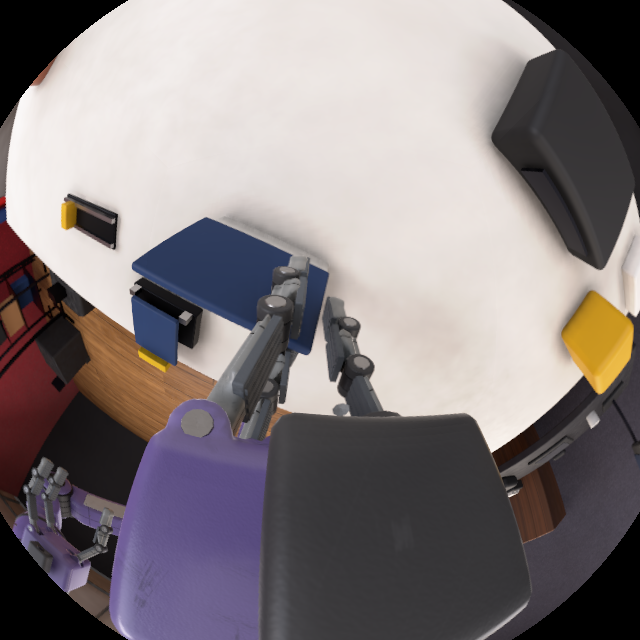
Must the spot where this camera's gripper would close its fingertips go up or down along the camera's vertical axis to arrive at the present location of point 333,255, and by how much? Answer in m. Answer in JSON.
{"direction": "up", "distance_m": 0.079}

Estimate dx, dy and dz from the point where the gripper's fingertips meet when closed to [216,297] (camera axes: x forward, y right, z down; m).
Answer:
(-0.015, -0.064, -0.015)

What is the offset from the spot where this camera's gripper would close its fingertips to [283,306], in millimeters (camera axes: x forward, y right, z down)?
(-67, -10, -5)

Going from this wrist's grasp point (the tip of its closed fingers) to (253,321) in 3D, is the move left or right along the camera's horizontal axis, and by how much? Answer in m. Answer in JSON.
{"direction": "left", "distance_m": 0.038}

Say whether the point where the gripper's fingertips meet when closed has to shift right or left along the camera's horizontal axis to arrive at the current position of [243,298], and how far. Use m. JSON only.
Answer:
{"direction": "left", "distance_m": 0.049}

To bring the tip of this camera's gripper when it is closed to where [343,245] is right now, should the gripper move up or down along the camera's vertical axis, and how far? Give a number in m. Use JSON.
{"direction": "up", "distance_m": 0.090}

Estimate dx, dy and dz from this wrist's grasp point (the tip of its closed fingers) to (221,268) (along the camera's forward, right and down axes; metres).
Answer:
(0.005, -0.072, -0.040)

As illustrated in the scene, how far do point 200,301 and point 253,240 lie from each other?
0.100m

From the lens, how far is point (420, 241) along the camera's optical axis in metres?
0.248

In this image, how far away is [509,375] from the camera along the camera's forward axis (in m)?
0.360

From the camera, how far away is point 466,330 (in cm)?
31.0

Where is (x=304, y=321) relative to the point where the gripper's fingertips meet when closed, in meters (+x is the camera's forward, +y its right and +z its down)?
(0.008, -0.007, 0.001)

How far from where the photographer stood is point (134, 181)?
0.214 metres

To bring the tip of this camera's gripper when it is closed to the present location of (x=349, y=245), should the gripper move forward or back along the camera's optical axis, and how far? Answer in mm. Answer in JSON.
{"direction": "forward", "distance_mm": 107}

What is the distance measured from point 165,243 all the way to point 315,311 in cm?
13.9

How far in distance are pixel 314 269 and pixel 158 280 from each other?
0.143 metres

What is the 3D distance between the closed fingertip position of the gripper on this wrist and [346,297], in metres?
0.154

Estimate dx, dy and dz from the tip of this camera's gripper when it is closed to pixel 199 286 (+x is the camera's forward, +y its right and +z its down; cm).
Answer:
(-1.6, -7.8, -2.3)

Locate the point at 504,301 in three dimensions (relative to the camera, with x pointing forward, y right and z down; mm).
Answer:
(275, 296, -30)

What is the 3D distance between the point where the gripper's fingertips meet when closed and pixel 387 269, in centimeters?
16.3
